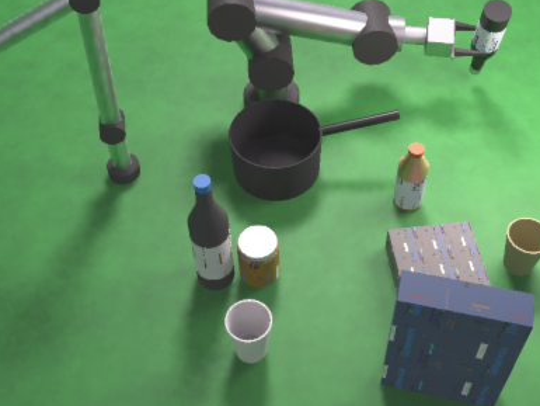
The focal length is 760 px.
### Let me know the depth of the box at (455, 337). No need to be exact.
Maybe 1.2 m.

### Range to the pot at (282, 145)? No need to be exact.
Depth: 1.8 m.

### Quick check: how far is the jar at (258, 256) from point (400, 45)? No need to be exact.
It's about 0.6 m.

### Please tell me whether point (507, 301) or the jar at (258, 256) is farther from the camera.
The jar at (258, 256).

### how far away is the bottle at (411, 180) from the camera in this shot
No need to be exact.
Maybe 1.5 m.

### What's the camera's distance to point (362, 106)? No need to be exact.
Depth: 1.8 m.

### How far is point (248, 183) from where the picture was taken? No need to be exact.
Approximately 1.6 m.

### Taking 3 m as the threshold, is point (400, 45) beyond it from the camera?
no

